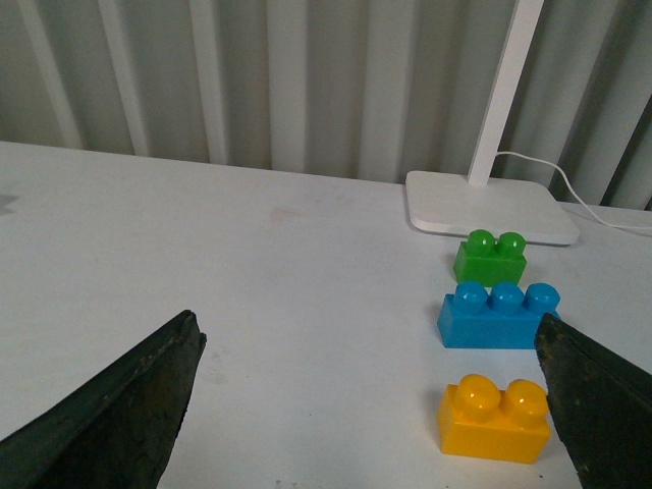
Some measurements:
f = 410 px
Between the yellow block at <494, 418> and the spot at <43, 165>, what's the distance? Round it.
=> About 74 centimeters
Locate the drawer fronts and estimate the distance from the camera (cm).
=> Not found
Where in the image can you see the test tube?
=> Test tube not visible
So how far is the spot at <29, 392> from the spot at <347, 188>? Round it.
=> About 47 centimeters
